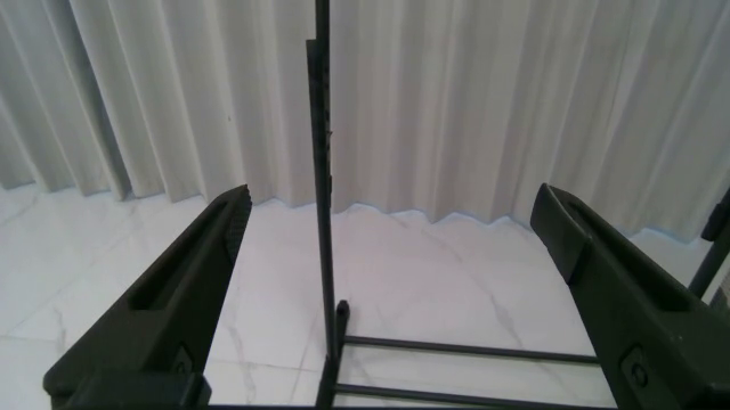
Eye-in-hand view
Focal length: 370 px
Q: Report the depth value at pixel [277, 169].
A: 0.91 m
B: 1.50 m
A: B
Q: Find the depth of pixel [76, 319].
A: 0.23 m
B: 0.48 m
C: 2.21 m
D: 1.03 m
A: D
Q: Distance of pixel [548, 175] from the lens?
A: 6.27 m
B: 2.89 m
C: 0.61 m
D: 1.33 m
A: D
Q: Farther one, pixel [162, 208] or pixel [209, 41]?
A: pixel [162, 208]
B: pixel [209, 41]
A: A
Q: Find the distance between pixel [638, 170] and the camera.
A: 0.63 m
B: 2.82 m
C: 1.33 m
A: C
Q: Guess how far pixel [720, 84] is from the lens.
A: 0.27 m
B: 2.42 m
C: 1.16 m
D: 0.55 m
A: C
